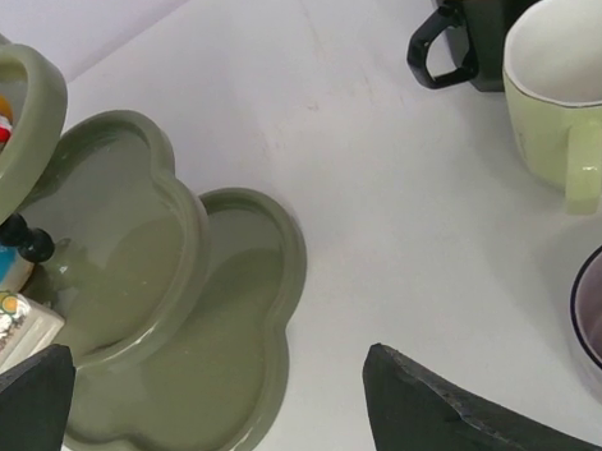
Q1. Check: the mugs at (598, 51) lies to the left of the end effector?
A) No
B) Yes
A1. A) No

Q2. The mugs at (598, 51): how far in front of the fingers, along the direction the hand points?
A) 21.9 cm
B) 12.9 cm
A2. A) 21.9 cm

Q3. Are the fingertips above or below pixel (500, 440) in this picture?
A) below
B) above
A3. B) above

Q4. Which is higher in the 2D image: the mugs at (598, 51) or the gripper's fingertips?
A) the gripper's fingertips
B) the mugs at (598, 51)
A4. B) the mugs at (598, 51)

